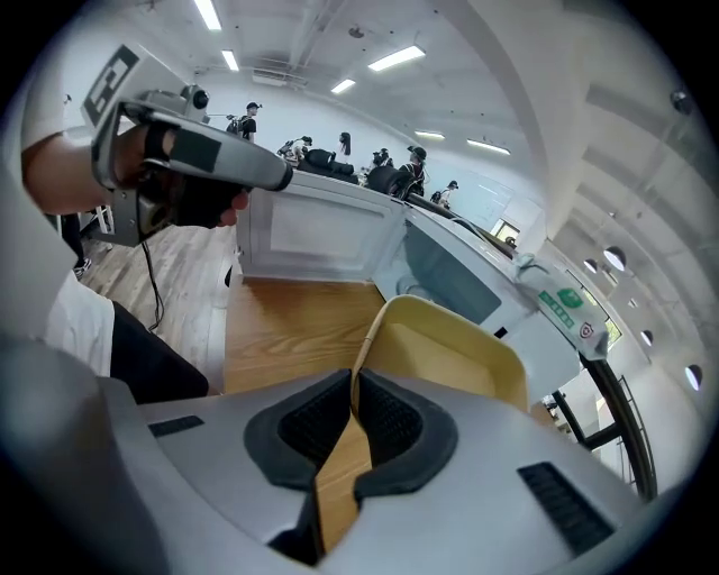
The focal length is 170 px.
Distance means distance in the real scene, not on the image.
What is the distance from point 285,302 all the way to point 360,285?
220mm

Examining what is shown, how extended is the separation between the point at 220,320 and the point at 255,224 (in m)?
1.11

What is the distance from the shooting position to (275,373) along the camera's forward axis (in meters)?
0.24

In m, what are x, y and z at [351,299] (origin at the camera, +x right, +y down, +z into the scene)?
(-0.016, 0.036, 0.446)

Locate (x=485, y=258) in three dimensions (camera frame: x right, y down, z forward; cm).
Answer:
(20.0, -4.2, 22.6)

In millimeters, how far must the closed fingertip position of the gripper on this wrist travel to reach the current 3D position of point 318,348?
224

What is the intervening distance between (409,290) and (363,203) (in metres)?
0.28

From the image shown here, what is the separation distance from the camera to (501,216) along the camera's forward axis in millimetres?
3574

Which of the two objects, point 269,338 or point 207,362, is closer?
point 269,338

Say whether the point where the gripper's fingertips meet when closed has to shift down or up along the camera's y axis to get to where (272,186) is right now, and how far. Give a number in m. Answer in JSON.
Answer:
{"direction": "up", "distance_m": 0.123}

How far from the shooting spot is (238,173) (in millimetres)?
80

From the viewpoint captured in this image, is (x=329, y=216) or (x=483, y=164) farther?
(x=483, y=164)

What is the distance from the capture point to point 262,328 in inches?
11.56

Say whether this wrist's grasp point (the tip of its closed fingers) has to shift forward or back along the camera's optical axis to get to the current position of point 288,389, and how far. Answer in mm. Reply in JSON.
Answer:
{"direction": "back", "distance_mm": 29}

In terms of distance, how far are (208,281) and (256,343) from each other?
1.44m

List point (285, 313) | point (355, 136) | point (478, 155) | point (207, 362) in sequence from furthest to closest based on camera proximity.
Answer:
point (355, 136), point (478, 155), point (207, 362), point (285, 313)

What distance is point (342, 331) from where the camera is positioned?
359 millimetres

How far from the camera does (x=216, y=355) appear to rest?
84.1 centimetres

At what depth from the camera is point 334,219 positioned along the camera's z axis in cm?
35.1

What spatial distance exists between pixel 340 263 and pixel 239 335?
0.28 m

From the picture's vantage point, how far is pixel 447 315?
143 millimetres

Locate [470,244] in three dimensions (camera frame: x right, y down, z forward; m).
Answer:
(0.189, -0.069, 0.251)

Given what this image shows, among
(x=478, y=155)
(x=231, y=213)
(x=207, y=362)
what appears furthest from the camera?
(x=478, y=155)

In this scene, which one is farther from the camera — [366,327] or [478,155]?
[478,155]

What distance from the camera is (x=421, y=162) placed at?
189.0 centimetres

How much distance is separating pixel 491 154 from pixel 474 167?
618mm

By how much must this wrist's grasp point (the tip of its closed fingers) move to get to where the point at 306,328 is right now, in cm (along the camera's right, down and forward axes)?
(-9.7, 3.4, 22.6)
